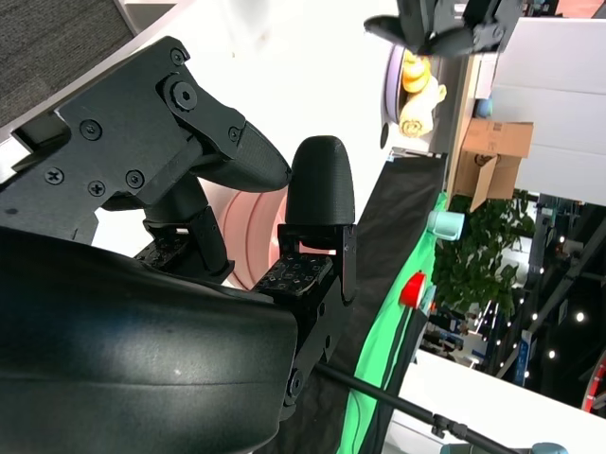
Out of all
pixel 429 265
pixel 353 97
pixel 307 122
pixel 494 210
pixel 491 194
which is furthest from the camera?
pixel 494 210

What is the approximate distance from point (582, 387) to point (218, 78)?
6442 mm

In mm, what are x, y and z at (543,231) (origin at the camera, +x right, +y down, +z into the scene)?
(3425, 26, 5315)

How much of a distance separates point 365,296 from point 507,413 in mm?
1364

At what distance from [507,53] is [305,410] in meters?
1.874

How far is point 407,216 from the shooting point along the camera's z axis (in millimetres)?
1066

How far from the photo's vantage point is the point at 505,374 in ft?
17.661

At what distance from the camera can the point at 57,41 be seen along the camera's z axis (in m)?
0.767

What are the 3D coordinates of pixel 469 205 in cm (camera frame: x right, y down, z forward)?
(99.5, -14.5, 226.3)

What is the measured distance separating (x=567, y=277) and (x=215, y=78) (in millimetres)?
6168

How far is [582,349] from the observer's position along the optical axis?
16.595ft

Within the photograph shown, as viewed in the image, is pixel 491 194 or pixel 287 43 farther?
pixel 491 194

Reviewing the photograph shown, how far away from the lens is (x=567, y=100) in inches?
71.05

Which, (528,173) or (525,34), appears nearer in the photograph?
(525,34)

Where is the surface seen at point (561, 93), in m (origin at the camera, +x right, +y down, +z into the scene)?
(1.247, -0.663, 1.793)

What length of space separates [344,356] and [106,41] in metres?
0.920

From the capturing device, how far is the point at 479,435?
28.41 inches

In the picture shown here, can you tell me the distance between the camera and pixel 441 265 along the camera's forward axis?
12.308 ft

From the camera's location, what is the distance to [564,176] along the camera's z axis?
2.094 metres

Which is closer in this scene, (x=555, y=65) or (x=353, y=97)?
(x=353, y=97)

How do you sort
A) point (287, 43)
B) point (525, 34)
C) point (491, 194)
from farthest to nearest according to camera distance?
point (491, 194) > point (525, 34) > point (287, 43)

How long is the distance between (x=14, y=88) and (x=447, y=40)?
82.4 cm

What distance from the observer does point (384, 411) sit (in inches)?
44.84
